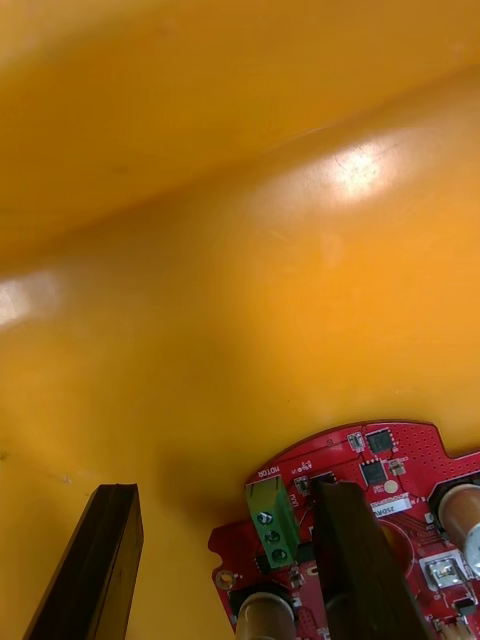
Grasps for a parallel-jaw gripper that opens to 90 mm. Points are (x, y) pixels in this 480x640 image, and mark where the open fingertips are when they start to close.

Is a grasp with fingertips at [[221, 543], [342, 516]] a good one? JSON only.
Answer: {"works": true}

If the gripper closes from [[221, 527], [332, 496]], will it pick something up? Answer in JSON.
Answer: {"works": true}

